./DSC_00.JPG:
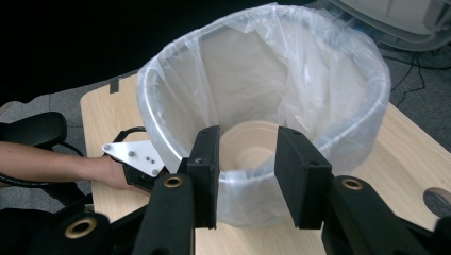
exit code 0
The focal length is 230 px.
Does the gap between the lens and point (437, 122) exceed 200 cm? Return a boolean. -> False
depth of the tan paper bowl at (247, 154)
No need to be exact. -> ~39 cm.
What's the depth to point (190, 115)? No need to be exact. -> ~30 cm.
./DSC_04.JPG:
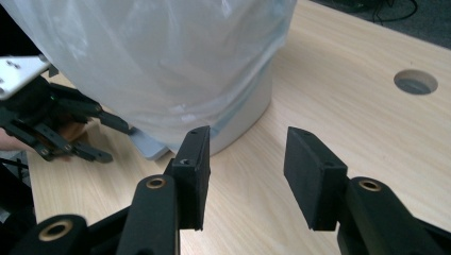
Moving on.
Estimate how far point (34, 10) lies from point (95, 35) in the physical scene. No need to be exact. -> ~3 cm.
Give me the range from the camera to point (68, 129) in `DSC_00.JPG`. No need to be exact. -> ~135 cm.
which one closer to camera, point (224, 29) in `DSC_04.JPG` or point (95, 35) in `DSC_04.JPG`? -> Point (95, 35) in `DSC_04.JPG`.
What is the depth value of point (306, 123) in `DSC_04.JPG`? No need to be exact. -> ~31 cm.
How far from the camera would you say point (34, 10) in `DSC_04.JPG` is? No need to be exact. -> ~13 cm.
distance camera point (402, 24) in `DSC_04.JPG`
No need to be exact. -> ~134 cm.
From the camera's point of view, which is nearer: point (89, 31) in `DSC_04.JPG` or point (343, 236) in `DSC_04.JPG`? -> Point (343, 236) in `DSC_04.JPG`.
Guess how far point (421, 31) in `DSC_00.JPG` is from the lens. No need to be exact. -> ~17 cm.
